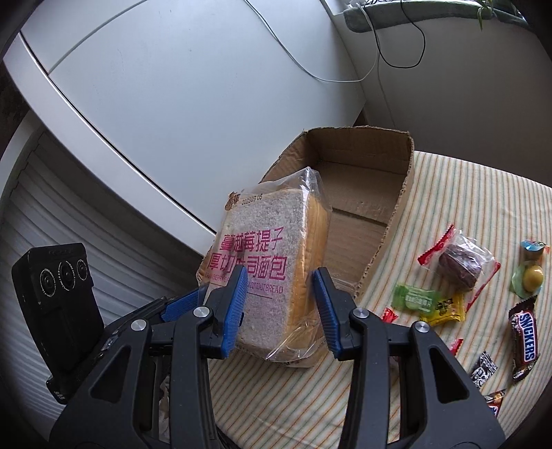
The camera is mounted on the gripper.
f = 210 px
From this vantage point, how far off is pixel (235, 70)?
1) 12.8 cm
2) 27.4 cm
2)
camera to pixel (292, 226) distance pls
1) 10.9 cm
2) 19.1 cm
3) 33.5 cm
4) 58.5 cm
1)
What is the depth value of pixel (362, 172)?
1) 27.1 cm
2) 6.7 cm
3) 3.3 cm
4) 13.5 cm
1)
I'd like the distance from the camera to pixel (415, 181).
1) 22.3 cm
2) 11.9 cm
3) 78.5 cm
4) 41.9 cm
1)
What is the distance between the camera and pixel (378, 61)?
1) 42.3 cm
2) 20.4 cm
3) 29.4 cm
1)
